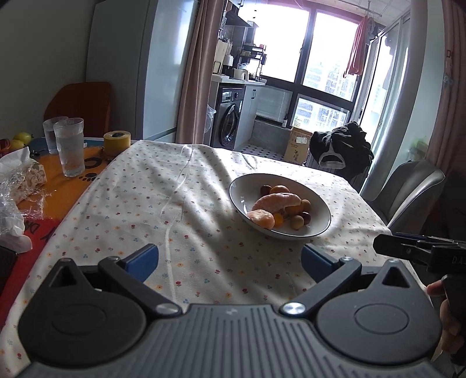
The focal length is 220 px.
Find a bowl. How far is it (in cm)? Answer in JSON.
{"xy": [245, 188], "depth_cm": 44.6}
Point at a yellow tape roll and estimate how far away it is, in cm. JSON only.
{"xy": [117, 141], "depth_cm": 51.1}
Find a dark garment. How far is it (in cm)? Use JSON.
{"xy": [348, 138], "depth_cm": 119.9}
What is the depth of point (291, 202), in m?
0.387
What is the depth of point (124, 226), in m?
0.315
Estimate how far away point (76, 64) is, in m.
0.864
